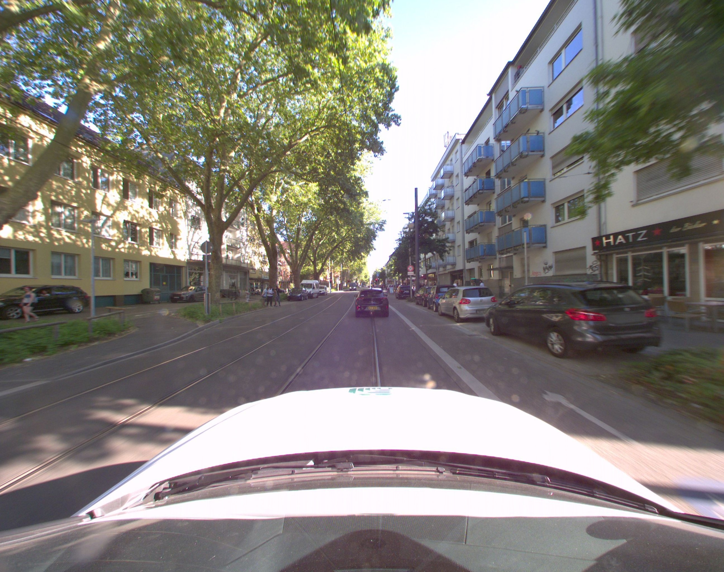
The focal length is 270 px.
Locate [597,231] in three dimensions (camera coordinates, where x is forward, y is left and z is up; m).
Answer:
(12.65, -10.76, 2.45)

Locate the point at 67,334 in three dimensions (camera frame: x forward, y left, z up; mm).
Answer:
(7905, 8735, -1453)

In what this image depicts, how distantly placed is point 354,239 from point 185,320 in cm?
4177

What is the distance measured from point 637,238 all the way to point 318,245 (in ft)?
155

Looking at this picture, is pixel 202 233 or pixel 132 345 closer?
pixel 132 345

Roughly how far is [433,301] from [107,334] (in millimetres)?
14600

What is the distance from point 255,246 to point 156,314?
119ft

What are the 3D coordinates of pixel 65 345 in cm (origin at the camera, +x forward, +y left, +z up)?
(761, 847, -170)

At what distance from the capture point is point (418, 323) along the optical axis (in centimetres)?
1111

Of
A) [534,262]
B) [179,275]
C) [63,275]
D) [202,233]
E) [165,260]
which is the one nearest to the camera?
[534,262]

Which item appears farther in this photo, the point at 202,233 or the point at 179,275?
the point at 202,233

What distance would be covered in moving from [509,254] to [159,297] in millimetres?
31392

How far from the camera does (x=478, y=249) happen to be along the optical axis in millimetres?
23145

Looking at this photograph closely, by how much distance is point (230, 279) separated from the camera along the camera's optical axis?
1720 inches

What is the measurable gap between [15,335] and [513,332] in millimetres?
14076

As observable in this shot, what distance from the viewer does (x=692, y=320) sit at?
28.6ft

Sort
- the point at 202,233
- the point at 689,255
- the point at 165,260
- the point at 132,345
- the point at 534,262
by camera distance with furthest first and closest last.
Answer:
the point at 202,233
the point at 165,260
the point at 534,262
the point at 689,255
the point at 132,345

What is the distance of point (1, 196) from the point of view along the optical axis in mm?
7949

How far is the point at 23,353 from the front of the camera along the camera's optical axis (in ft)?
21.1

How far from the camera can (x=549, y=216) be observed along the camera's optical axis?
632 inches

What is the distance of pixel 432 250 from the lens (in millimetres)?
25919

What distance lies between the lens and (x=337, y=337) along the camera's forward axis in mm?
8229

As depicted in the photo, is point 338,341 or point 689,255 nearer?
point 338,341
